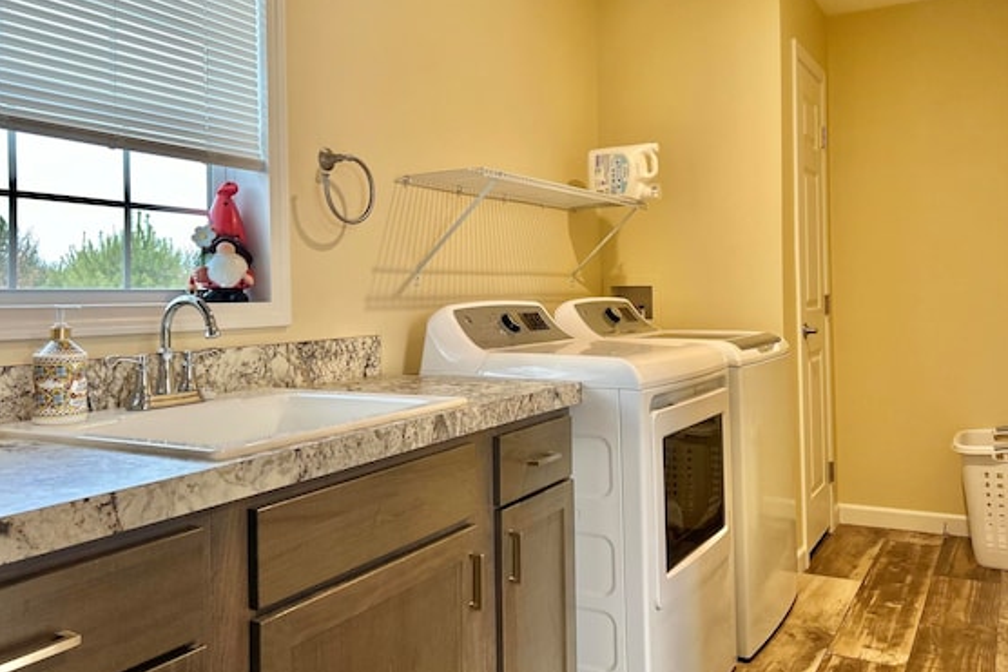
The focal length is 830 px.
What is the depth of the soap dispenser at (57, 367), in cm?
138.8
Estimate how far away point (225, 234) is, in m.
1.818
